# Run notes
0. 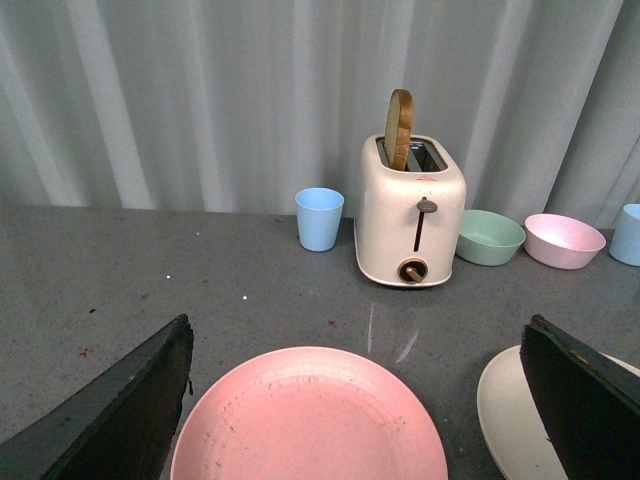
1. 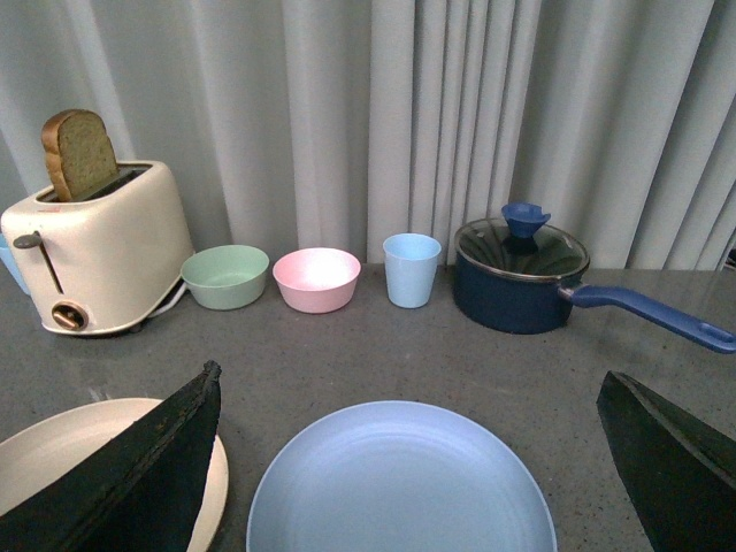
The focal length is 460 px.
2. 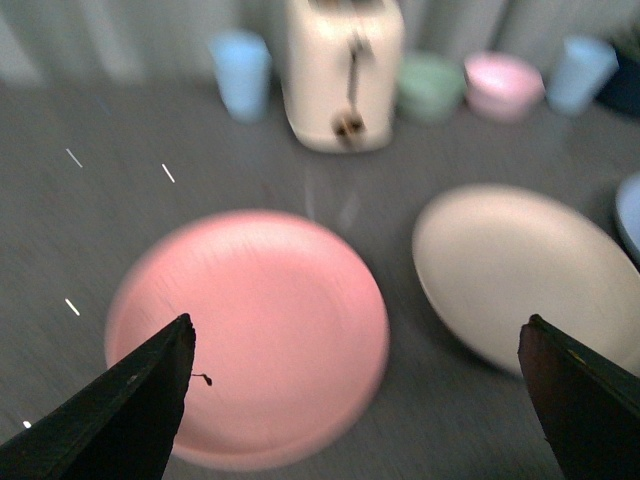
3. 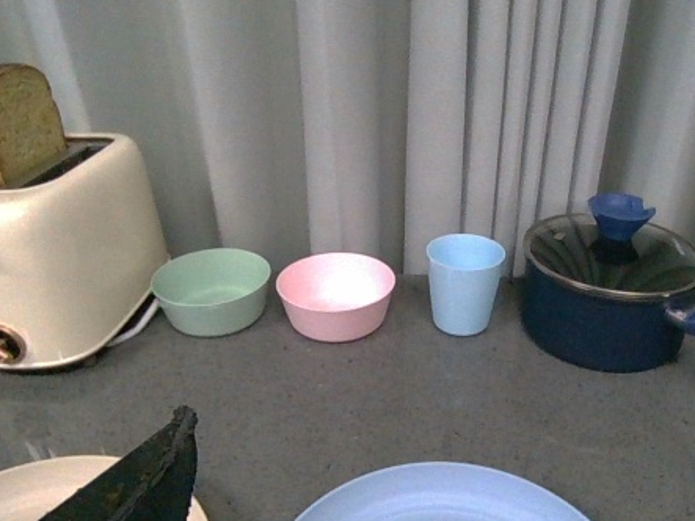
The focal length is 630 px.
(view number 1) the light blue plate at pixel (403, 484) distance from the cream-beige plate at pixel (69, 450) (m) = 0.289
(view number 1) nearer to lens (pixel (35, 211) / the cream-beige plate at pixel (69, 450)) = cream-beige plate at pixel (69, 450)
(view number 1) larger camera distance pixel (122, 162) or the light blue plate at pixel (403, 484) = pixel (122, 162)
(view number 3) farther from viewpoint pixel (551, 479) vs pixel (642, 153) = pixel (642, 153)
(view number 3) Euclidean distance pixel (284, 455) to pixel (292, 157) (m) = 0.344
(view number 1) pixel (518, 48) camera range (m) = 0.546
